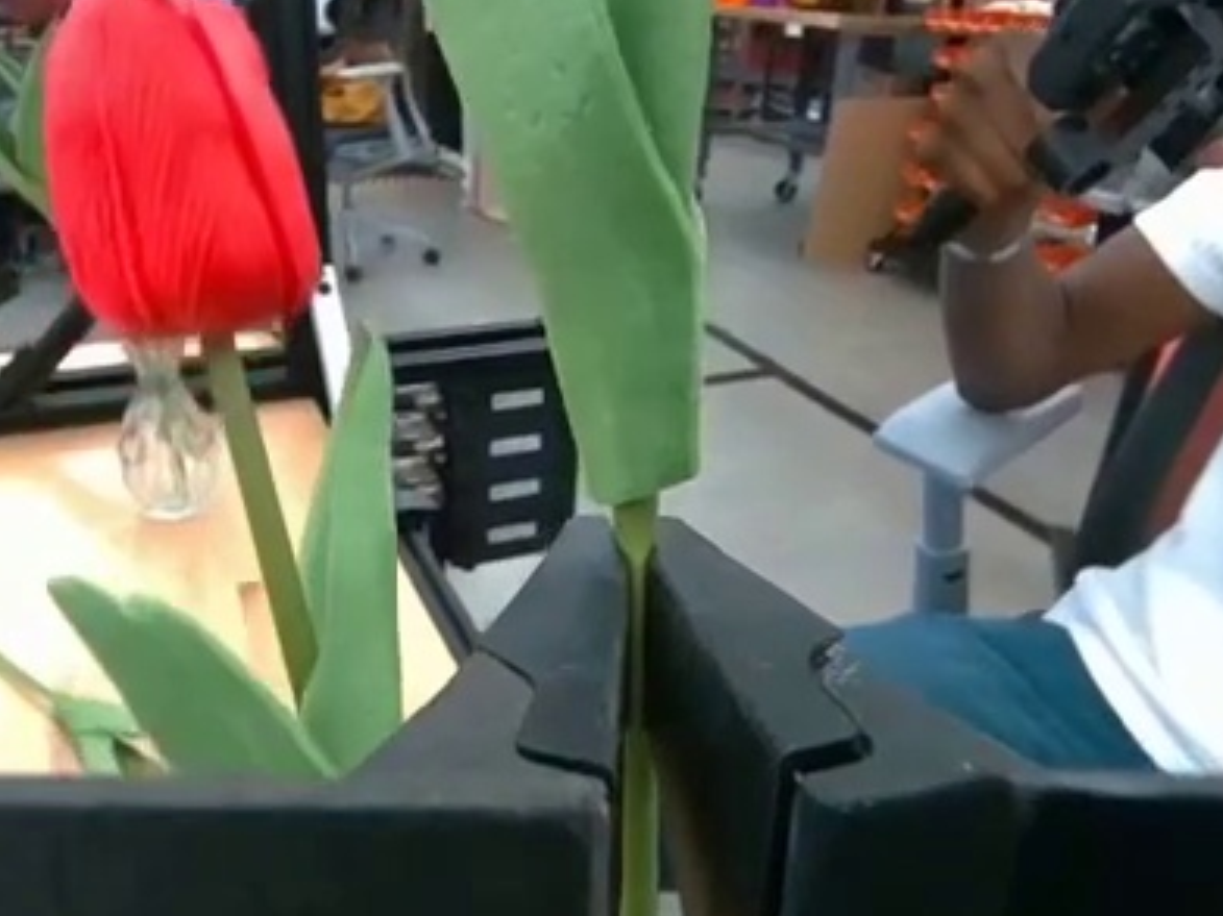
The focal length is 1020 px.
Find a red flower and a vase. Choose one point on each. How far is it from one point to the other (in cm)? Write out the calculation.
Red flower: pixel (179, 189), depth ≈ 12.2 cm
Vase: pixel (170, 439), depth ≈ 60.7 cm
Gap across the image ≈ 18.0 cm
Depth gap = 60.7 − 12.2 = 48.5 cm
Straight-line distance = √(gap across the image² + depth gap²) = √(18.0² + 48.5²) = 51.7 cm
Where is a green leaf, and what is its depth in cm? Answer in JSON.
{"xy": [220, 726], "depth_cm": 12.2}
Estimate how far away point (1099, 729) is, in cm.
70.1
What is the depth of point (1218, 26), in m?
0.443
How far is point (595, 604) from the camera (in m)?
0.082
